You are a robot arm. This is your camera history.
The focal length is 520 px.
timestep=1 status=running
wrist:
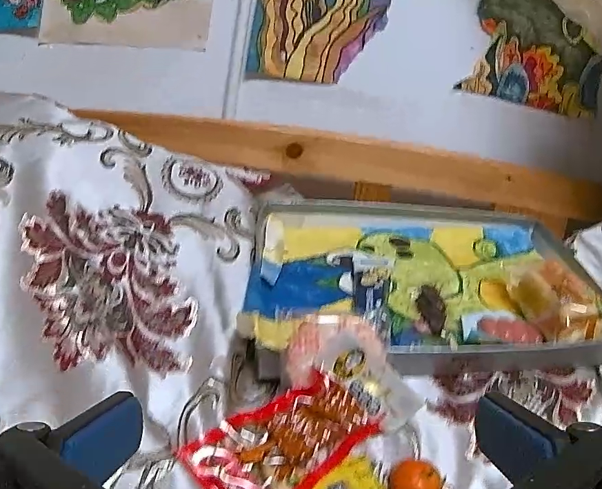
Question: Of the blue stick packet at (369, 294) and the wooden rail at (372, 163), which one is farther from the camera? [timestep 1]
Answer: wooden rail

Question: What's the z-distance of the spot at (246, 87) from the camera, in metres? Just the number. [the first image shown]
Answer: 0.680

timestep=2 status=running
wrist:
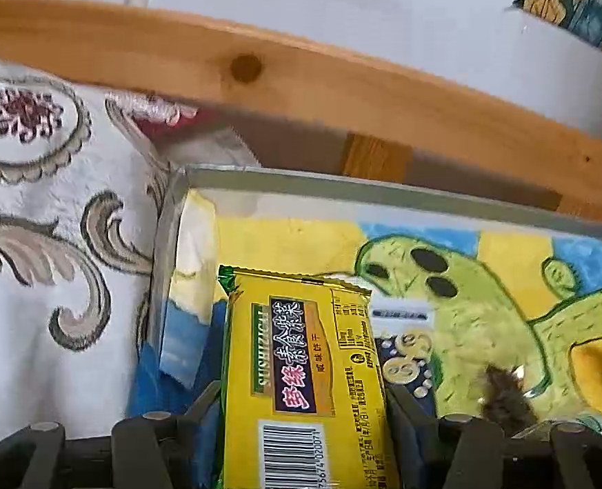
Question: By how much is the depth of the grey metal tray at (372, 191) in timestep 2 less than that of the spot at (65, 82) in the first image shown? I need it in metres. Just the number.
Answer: 0.342

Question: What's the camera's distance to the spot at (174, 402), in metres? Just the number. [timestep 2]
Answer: 0.184

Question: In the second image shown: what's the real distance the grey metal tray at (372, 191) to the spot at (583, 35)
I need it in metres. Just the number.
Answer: 0.289

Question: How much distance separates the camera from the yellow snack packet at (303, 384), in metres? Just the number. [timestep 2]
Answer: 0.142

